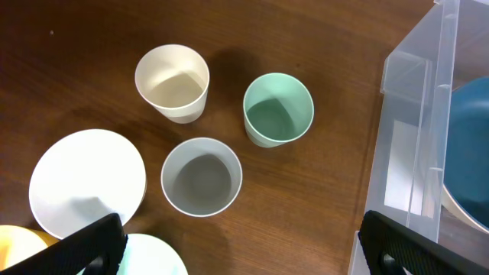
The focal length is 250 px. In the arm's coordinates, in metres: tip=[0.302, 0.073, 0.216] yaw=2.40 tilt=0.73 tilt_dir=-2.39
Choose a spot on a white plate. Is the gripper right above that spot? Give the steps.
White plate: pixel (87, 182)
Going straight down, the gripper lands at: (231, 212)
Offset right in the image ≈ -0.181 m
Offset up in the image ≈ 0.035 m
Image right, in the arm's axes = (cos(yaw), sin(yaw)) = (cos(2.40), sin(2.40)) = (-0.737, 0.675)
Image up, in the arm's axes = (-sin(yaw), cos(yaw)) = (-0.675, -0.737)
Move = offset right × image right + offset up × image up = -0.181 × (-0.737, 0.675) + 0.035 × (-0.675, -0.737) = (0.110, -0.148) m
Target = tip + move = (0.302, 0.073) + (0.110, -0.148) = (0.412, -0.075) m
Distance to move = √(0.110² + (-0.148)²) = 0.184 m
Lined up (within 0.02 m)? 0.184 ≥ 0.02, so no
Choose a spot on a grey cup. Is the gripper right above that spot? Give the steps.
Grey cup: pixel (202, 177)
Going straight down, the gripper lands at: (231, 212)
Offset right in the image ≈ -0.039 m
Offset up in the image ≈ 0.044 m
Image right, in the arm's axes = (cos(yaw), sin(yaw)) = (cos(2.40), sin(2.40)) = (-0.737, 0.675)
Image up, in the arm's axes = (-sin(yaw), cos(yaw)) = (-0.675, -0.737)
Move = offset right × image right + offset up × image up = -0.039 × (-0.737, 0.675) + 0.044 × (-0.675, -0.737) = (-0.001, -0.059) m
Target = tip + move = (0.302, 0.073) + (-0.001, -0.059) = (0.301, 0.014) m
Distance to move = √((-0.001)² + (-0.059)²) = 0.059 m
Lined up (within 0.02 m)? 0.059 ≥ 0.02, so no
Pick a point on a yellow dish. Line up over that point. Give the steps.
Yellow dish: pixel (14, 244)
Going straight down, the gripper lands at: (231, 212)
Offset right in the image ≈ -0.240 m
Offset up in the image ≈ -0.035 m
Image right, in the arm's axes = (cos(yaw), sin(yaw)) = (cos(2.40), sin(2.40)) = (-0.737, 0.675)
Image up, in the arm's axes = (-sin(yaw), cos(yaw)) = (-0.675, -0.737)
Move = offset right × image right + offset up × image up = -0.240 × (-0.737, 0.675) + (-0.035) × (-0.675, -0.737) = (0.201, -0.136) m
Target = tip + move = (0.302, 0.073) + (0.201, -0.136) = (0.503, -0.063) m
Distance to move = √(0.201² + (-0.136)²) = 0.243 m
Lined up before the move (within 0.02 m)? 0.243 ≥ 0.02, so no
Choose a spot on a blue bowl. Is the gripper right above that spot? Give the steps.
Blue bowl: pixel (470, 145)
Going straight down, the gripper lands at: (231, 212)
Offset right in the image ≈ 0.348 m
Offset up in the image ≈ 0.097 m
Image right, in the arm's axes = (cos(yaw), sin(yaw)) = (cos(2.40), sin(2.40)) = (-0.737, 0.675)
Image up, in the arm's axes = (-sin(yaw), cos(yaw)) = (-0.675, -0.737)
Move = offset right × image right + offset up × image up = 0.348 × (-0.737, 0.675) + 0.097 × (-0.675, -0.737) = (-0.322, 0.163) m
Target = tip + move = (0.302, 0.073) + (-0.322, 0.163) = (-0.020, 0.236) m
Distance to move = √((-0.322)² + 0.163²) = 0.361 m
Lined up (within 0.02 m)? 0.361 ≥ 0.02, so no
